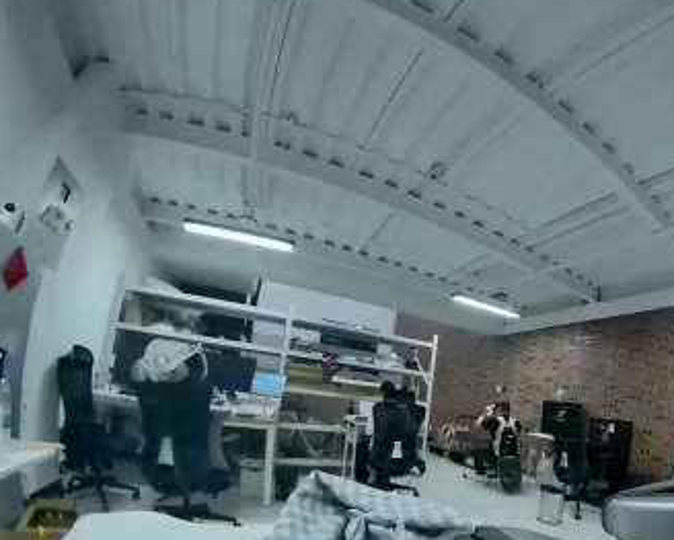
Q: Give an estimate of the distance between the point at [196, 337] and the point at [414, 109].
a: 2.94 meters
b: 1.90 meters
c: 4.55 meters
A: a
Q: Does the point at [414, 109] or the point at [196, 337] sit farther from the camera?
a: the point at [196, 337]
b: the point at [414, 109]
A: a
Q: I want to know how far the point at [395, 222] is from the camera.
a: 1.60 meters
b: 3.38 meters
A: b
